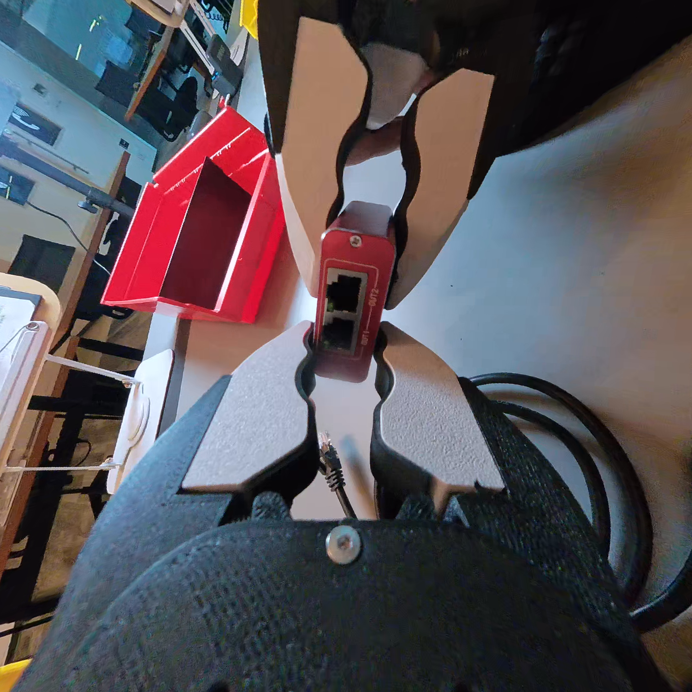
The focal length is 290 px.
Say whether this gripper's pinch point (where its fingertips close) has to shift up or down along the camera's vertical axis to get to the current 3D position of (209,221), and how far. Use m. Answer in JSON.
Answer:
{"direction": "up", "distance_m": 0.152}

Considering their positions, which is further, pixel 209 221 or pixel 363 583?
pixel 209 221

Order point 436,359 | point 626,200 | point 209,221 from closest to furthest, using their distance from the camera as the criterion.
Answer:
point 436,359
point 626,200
point 209,221

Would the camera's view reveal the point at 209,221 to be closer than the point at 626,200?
No

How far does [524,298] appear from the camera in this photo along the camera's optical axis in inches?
6.61

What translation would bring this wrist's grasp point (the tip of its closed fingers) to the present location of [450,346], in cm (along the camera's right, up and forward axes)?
(6.8, -0.9, 4.4)

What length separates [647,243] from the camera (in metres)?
0.14

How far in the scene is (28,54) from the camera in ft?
12.94

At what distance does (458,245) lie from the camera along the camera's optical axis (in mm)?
204

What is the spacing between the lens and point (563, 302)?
15.5cm

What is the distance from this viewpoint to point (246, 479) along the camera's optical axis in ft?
0.21

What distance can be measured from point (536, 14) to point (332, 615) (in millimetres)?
177

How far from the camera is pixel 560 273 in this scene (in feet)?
0.53

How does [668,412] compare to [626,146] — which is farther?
[626,146]

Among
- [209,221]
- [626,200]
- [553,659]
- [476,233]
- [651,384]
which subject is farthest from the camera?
[209,221]

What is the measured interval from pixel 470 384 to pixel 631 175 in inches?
6.37

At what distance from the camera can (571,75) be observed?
16.7 centimetres

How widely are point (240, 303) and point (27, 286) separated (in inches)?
13.17

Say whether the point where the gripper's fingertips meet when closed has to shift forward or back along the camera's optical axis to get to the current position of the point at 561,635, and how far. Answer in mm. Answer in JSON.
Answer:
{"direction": "back", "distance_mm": 104}

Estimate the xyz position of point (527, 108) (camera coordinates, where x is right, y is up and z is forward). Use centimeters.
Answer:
(11.2, 14.7, 18.0)

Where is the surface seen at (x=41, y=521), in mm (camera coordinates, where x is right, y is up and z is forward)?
(-1217, -702, 1161)

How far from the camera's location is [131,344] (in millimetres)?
3131

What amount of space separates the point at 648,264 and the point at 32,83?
22.526 ft

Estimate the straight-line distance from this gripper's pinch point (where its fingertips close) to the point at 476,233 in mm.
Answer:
125

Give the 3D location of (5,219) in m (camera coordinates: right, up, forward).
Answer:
(-4.057, 1.507, 3.464)

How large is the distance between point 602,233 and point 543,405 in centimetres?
9.6

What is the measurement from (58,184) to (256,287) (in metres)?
5.66
